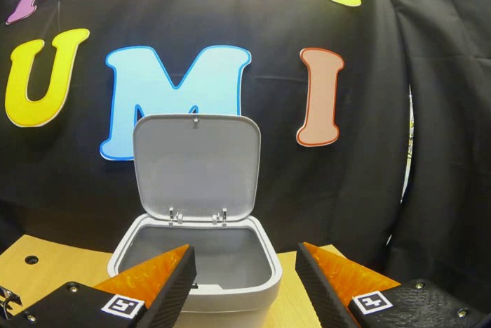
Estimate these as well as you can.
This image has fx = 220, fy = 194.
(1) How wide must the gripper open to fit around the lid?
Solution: approximately 19.9 cm
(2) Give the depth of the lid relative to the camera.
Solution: approximately 33.7 cm
